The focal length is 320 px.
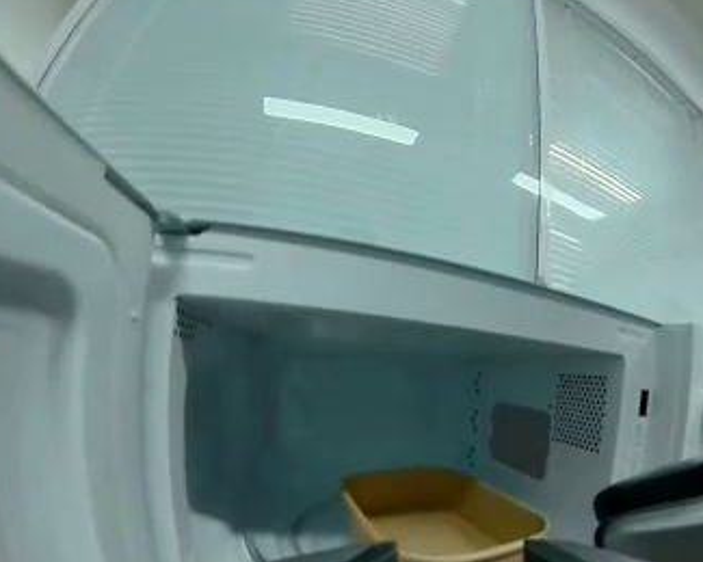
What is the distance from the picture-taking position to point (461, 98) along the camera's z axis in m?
0.704

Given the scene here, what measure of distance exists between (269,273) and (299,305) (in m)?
0.020

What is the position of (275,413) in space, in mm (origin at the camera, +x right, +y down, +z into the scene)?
(-99, 155, 389)

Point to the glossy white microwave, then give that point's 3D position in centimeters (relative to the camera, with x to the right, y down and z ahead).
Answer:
(418,325), at (3.5, 2.3, 17.4)

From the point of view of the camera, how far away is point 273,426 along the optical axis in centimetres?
38.4

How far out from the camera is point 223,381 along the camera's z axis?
325 mm

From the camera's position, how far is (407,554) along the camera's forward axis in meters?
0.124

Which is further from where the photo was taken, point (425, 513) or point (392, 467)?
point (392, 467)

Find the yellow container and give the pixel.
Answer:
[444, 532]

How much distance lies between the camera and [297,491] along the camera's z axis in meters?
0.330

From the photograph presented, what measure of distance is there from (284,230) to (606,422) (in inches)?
9.86

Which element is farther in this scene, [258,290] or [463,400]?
[463,400]

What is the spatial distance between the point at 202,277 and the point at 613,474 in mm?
288

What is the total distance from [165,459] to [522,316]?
0.199 m

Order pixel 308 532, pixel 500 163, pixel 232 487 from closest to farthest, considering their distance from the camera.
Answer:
pixel 308 532 → pixel 232 487 → pixel 500 163

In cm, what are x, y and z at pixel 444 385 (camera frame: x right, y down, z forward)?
(12.5, 14.2, 42.3)

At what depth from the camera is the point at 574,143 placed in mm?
749

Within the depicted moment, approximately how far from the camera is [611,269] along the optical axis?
68.0 cm

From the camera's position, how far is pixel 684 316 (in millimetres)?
717
